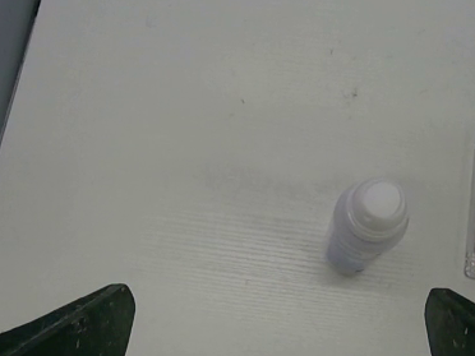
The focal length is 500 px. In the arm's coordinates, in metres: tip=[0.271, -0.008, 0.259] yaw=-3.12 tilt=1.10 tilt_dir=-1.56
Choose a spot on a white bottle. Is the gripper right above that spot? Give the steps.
White bottle: at (365, 227)
Going straight down, the gripper lands at: (280, 330)
Offset right in the image: about 0.043 m
Offset up in the image: about 0.046 m
Image right, in the arm's axes = (cos(yaw), sin(yaw)) = (cos(-3.12), sin(-3.12)) = (-1.000, -0.022)
Image up, in the arm's axes = (-sin(yaw), cos(yaw)) = (0.022, -1.000)
Move = offset right * image right + offset up * image up = 0.043 * (-1.000, -0.022) + 0.046 * (0.022, -1.000) = (-0.042, -0.047) m
Goal = tip + move = (0.271, -0.008) + (-0.042, -0.047) = (0.229, -0.055) m
Distance to move = sqrt((-0.042)^2 + (-0.047)^2) = 0.063 m
Lined up (within 0.02 m)? 0.063 >= 0.02, so no
